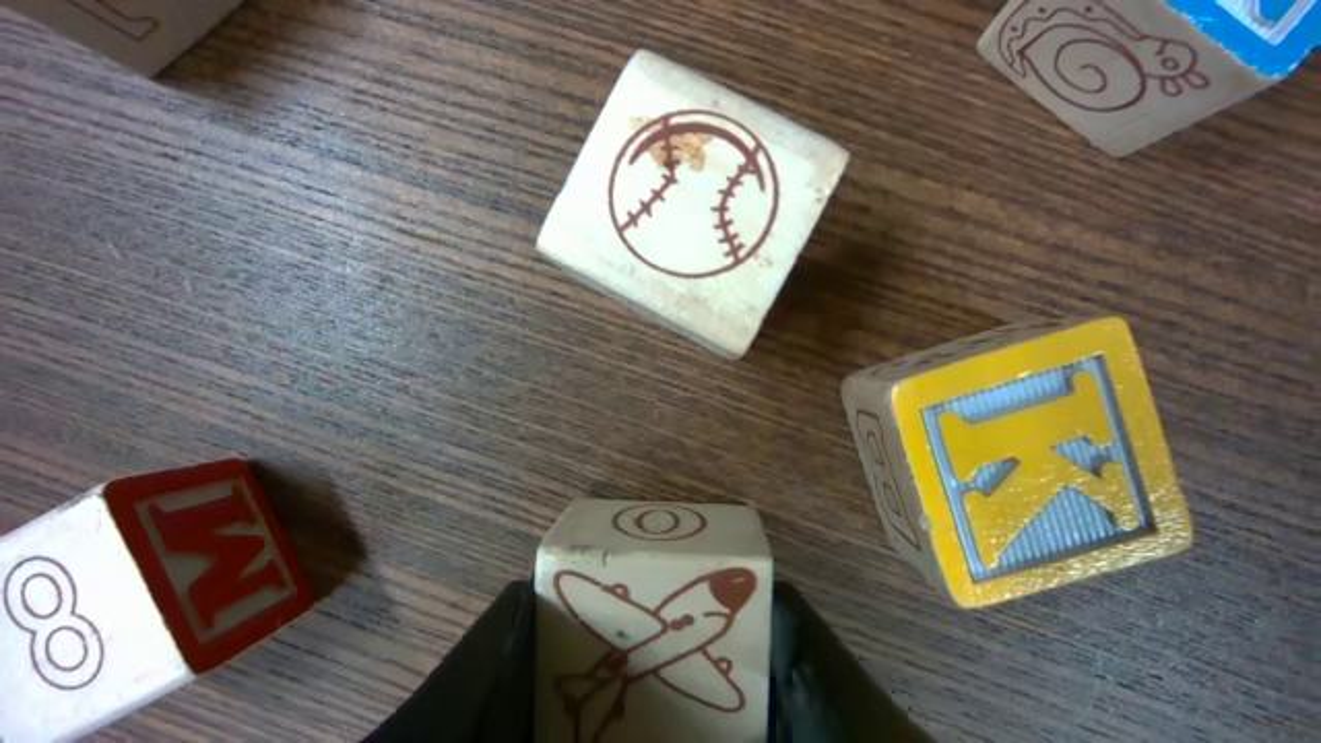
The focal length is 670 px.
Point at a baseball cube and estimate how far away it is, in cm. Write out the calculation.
Location: (694, 197)
Endpoints: (583, 147), (795, 258)
Apparent size = sqrt((795 - 583)^2 + (258 - 147)^2) = 239 px
Actual size ≈ 3.0 cm
Depth = focal length * actual size / apparent size = 670 * 3.0 / 239 = 8.4 cm
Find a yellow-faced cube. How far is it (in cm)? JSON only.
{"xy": [1024, 455], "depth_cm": 8.0}
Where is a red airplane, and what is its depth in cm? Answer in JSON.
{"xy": [659, 618], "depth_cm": 8.3}
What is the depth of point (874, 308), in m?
0.11
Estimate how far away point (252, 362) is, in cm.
11.9
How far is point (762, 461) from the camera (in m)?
0.11
